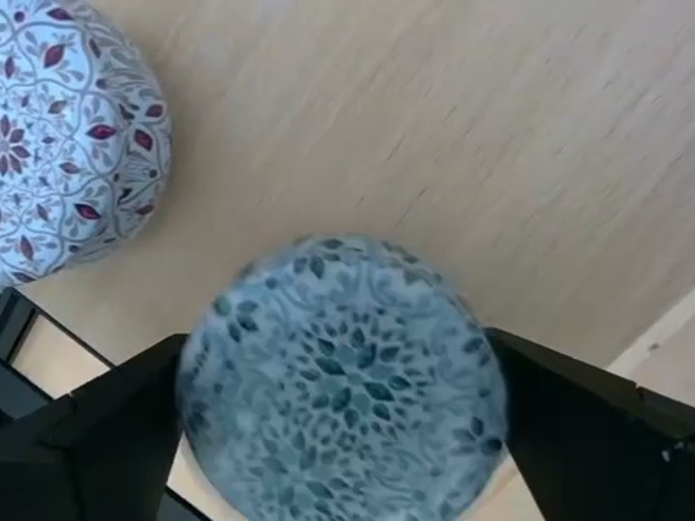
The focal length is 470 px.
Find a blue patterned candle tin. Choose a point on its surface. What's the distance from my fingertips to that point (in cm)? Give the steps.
Where the fingertips would meet: at (331, 347), depth ≈ 11.0 cm
Blue patterned candle tin: at (343, 379), depth ≈ 7.2 cm
Forward = object depth - fingertip depth = 7.2 - 11.0 = -3.8 cm
Right of the fingertips ≈ -0.1 cm
Down from the fingertips ≈ -0.1 cm
Total distance = √(forward² + right² + down²) = √((-3.8)² + (-0.1)² + (-0.1)²) = 3.8 cm
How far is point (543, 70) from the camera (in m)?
0.098
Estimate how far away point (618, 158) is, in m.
0.100
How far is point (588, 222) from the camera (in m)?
0.104
